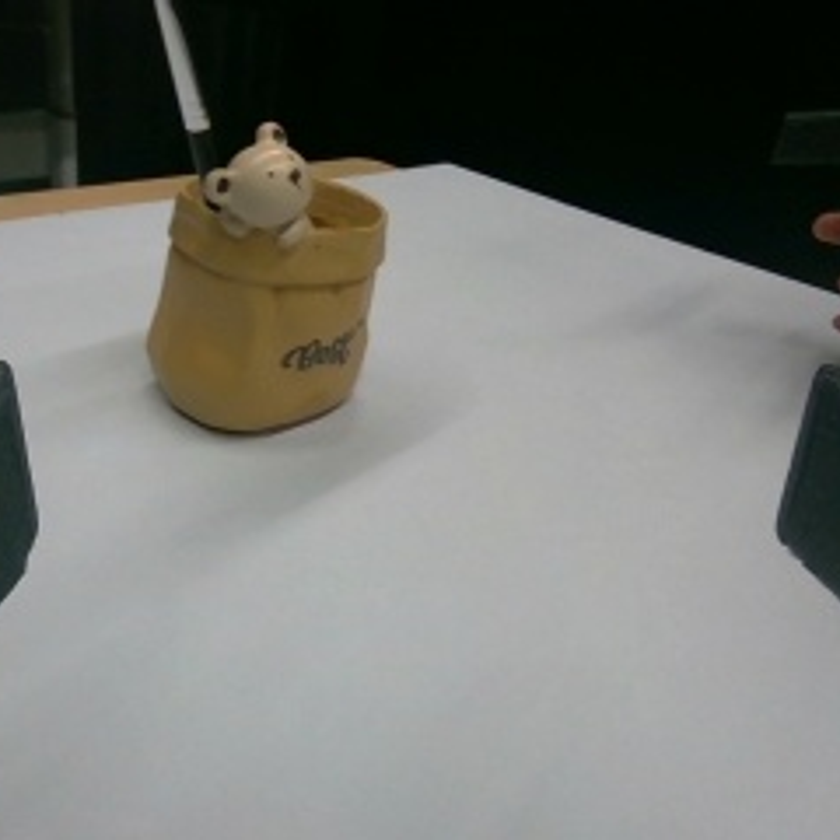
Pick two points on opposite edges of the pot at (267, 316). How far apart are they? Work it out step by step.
Real size ≈ 7.6 cm
Opposite edges: (163, 286), (370, 321)
Size in pixels = √((370 - 163)² + (321 - 286)²) = 210 px
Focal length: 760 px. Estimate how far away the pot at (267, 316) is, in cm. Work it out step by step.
Distance from the camera = focal length × real size / size in pixels = 760 × 7.6 / 210 = 27.5 cm
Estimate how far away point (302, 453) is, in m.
0.278
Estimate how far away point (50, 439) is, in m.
0.262
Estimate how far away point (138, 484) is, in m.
0.248
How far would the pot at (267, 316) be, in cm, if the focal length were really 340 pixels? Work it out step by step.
Distance from the camera = focal length × real size / size in pixels = 340 × 7.6 / 210 = 12.3 cm
